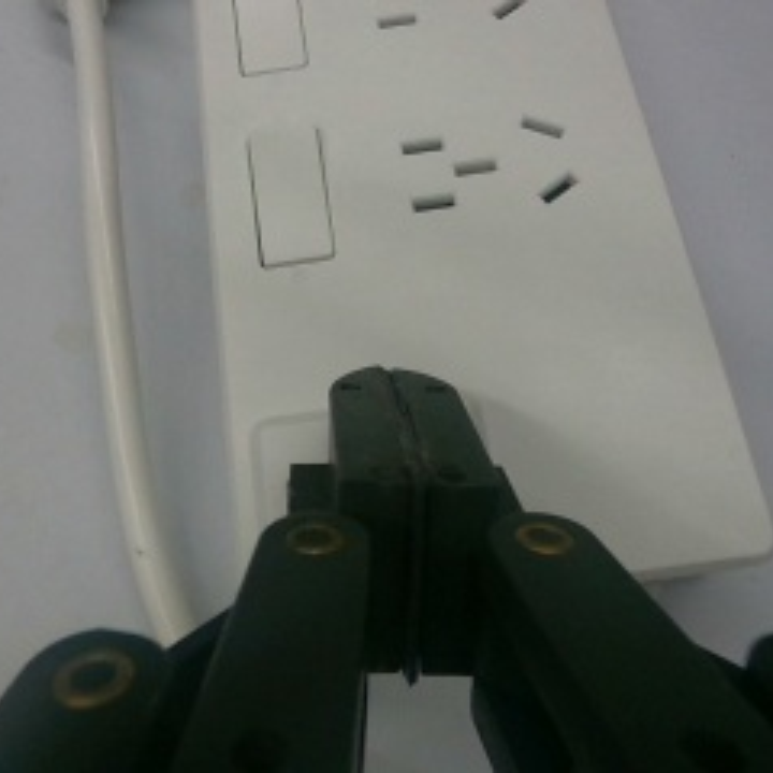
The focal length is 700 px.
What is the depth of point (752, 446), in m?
0.138
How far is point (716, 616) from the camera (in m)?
0.128
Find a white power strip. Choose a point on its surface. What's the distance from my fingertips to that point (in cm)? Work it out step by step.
Where the fingertips would meet: pixel (379, 426), depth ≈ 11.2 cm
White power strip: pixel (446, 236), depth ≈ 12.8 cm
Forward = object depth - fingertip depth = 12.8 - 11.2 = 1.6 cm
Right of the fingertips ≈ 1.3 cm
Down from the fingertips ≈ -3.4 cm
Straight-line distance = sqrt(forward^2 + right^2 + down^2) = sqrt(1.6^2 + 1.3^2 + (-3.4)^2) = 4.0 cm
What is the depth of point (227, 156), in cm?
13.7
